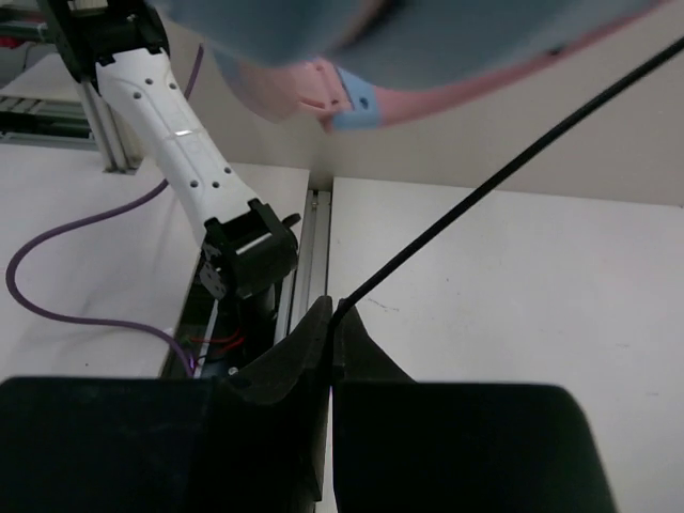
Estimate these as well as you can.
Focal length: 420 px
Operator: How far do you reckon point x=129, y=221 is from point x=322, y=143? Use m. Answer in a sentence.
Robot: A straight line from point x=129, y=221 to point x=322, y=143 would be 0.303 m long.
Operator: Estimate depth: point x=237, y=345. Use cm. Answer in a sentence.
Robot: The distance from the camera to point x=237, y=345 is 46.5 cm.
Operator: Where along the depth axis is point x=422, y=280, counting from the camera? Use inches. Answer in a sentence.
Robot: Looking through the camera, point x=422, y=280 is about 22.1 in away.
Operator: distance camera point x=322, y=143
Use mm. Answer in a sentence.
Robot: The depth of point x=322, y=143 is 659 mm.
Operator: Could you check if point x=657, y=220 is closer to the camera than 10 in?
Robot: Nope
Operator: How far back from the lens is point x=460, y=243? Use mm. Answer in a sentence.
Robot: Relative to the camera, point x=460, y=243 sits at a depth of 620 mm.
